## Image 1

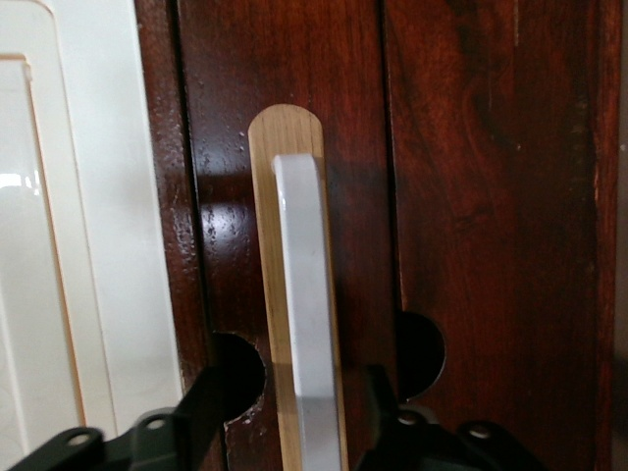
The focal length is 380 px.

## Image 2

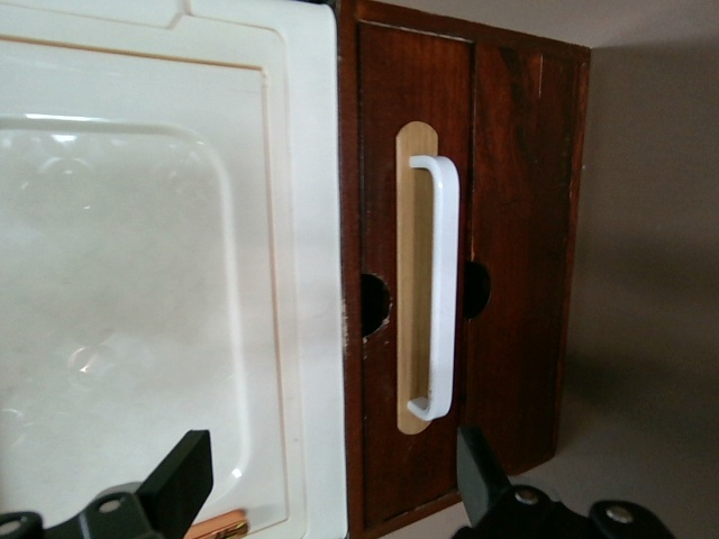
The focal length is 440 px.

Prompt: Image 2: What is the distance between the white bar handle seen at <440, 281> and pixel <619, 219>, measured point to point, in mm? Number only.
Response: 157

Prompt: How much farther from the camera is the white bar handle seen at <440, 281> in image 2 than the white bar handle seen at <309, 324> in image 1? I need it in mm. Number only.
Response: 124

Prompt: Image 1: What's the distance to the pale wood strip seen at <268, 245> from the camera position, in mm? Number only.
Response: 153

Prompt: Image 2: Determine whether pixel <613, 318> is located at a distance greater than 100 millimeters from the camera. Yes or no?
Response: yes

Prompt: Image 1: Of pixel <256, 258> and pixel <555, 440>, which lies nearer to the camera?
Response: pixel <256, 258>

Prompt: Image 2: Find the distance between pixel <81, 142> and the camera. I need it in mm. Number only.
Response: 190

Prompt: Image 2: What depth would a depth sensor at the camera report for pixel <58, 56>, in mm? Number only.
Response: 180

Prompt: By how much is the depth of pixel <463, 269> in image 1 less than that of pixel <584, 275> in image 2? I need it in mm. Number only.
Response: 175

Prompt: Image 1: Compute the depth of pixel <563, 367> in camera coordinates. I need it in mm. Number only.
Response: 183

